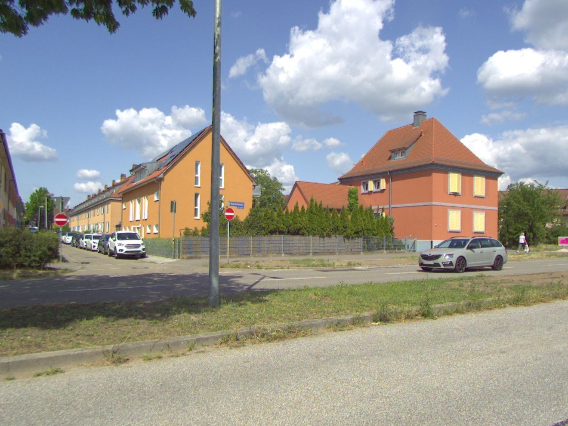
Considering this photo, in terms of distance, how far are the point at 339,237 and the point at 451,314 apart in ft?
71.6

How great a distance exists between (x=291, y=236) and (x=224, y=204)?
7.50 m

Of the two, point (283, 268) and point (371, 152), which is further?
point (371, 152)

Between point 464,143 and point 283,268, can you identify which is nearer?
point 283,268

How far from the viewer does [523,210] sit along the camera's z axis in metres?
43.3

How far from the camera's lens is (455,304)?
7.90m

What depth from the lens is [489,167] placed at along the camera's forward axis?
35.3m

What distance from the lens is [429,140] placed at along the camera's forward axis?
33982 millimetres

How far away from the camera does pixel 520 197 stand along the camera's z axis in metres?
42.6

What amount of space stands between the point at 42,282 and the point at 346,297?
29.8 ft

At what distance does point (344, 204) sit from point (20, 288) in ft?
91.6

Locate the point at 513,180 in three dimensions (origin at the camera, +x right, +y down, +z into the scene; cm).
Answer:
(2369, -324, 4547)

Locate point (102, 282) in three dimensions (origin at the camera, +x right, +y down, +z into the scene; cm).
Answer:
(-530, 195, 1198)

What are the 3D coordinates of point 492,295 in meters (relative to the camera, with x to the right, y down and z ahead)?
(4.16, 1.59, 8.68)

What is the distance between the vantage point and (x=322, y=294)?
858 centimetres

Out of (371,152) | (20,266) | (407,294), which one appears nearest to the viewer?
(407,294)

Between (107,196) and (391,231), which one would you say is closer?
(391,231)

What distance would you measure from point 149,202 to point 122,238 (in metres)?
14.8

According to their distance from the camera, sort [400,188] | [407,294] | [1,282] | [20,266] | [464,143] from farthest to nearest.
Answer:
[464,143] > [400,188] > [20,266] > [1,282] > [407,294]

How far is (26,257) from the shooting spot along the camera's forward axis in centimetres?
1542

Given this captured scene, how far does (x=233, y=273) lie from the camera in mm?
14942

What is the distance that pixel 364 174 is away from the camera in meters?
37.8

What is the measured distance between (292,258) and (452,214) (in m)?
17.3
